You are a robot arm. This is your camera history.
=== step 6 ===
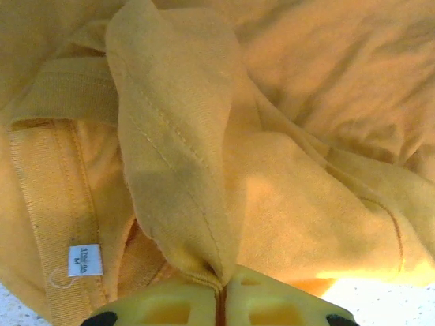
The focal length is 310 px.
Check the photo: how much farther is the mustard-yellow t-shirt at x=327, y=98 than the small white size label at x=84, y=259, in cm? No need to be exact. Measured from the camera, the mustard-yellow t-shirt at x=327, y=98 sits behind the small white size label at x=84, y=259 by 5 centimeters.
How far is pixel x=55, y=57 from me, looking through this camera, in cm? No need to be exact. From the lens, pixel x=55, y=57 is about 16 centimeters away.
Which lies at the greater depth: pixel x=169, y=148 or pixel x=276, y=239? Of the pair pixel x=169, y=148 and pixel x=276, y=239, the one farther out is pixel x=276, y=239.
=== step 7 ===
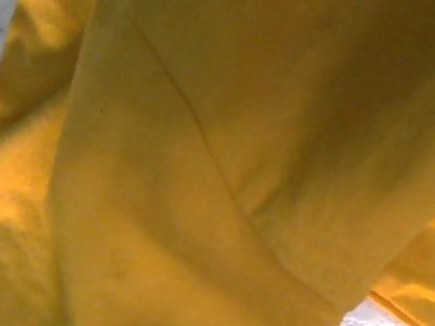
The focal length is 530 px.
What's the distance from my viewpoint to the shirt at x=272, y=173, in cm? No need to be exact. The camera's distance to the shirt at x=272, y=173 comes out to 18 centimeters.
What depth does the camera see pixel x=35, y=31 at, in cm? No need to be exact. Seen from the camera, pixel x=35, y=31 lies at a depth of 18 centimeters.
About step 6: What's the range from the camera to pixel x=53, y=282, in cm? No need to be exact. The photo places pixel x=53, y=282 at a depth of 17 centimeters.
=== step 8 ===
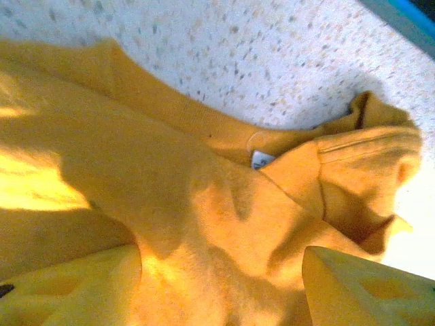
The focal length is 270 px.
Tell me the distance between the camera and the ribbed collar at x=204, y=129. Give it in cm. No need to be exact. The camera's distance to the ribbed collar at x=204, y=129 comes out to 12 centimeters.
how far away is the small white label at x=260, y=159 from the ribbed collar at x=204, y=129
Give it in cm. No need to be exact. Measured in 3D, the distance from the ribbed collar at x=204, y=129 to the small white label at x=260, y=159 is 3 centimeters.
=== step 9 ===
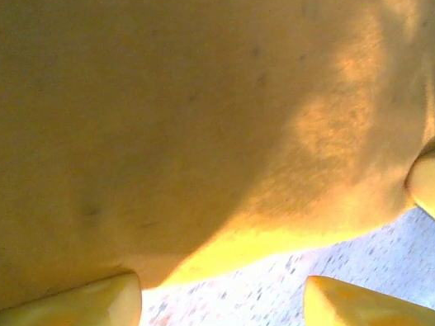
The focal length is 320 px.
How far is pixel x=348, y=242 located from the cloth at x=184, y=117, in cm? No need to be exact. Measured in 3D, the distance from pixel x=348, y=242 to the cloth at x=184, y=117 is 12 centimeters.
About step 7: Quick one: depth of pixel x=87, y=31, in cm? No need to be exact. Along the camera's viewing axis, pixel x=87, y=31 is 18 centimeters out.
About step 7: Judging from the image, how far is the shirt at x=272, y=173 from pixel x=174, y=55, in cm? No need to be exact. Measured point to point, the shirt at x=272, y=173 and pixel x=174, y=55 are 5 centimeters apart.
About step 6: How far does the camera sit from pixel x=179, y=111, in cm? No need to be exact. Seen from the camera, pixel x=179, y=111 lies at a depth of 10 centimeters.
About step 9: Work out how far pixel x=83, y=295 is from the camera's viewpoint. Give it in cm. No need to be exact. Pixel x=83, y=295 is at a depth of 7 centimeters.
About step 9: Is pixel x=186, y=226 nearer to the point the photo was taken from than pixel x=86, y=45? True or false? false
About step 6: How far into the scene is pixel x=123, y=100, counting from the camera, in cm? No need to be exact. The camera is separated from pixel x=123, y=100 by 11 centimeters.
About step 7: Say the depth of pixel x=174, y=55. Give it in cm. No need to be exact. Pixel x=174, y=55 appears at a camera distance of 17 centimeters.
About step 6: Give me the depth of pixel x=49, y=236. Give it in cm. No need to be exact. The camera is separated from pixel x=49, y=236 by 17 centimeters.
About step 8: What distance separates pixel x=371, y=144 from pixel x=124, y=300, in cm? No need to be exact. The vector from pixel x=371, y=144 to pixel x=124, y=300 has a length of 13 centimeters.
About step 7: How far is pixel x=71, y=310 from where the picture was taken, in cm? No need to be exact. As far as I can tell, pixel x=71, y=310 is 20 centimeters from the camera.
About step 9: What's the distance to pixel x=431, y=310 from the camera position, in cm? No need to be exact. The range from the camera to pixel x=431, y=310 is 7 centimeters.
